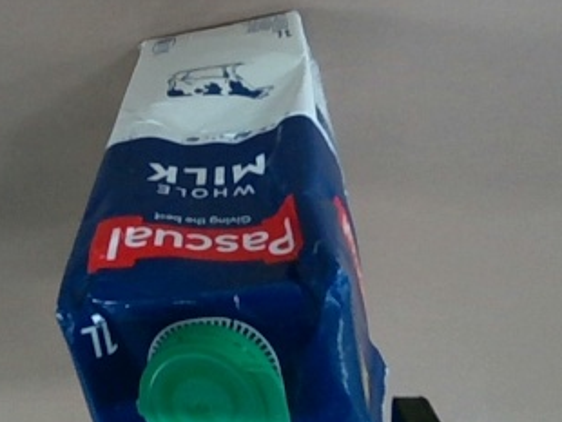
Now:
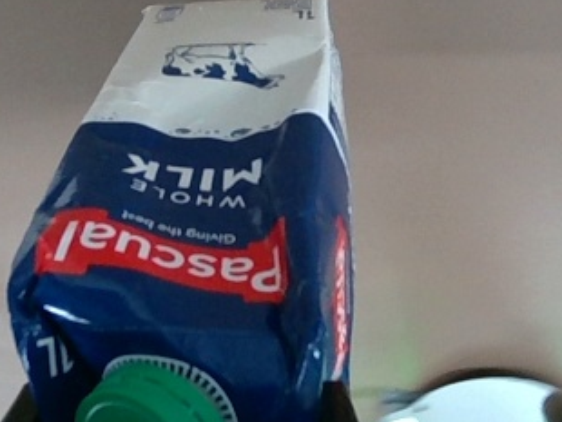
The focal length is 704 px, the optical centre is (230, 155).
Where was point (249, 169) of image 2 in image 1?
moved
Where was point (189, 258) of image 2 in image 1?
moved
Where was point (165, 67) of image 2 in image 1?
moved
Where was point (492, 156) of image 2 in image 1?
hidden
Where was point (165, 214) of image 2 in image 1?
moved
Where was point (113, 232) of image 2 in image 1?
moved
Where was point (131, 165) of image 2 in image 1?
moved
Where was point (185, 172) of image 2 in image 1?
moved
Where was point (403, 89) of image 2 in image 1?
out of view
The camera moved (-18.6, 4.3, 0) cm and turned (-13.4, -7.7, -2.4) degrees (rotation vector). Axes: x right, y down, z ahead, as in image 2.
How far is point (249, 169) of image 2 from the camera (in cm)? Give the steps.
Match in image 1: it moved, so can't triangulate
Estimated depth ≈ 17.3 cm
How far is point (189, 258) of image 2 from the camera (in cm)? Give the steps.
Match in image 1: it moved, so can't triangulate
Estimated depth ≈ 14.5 cm
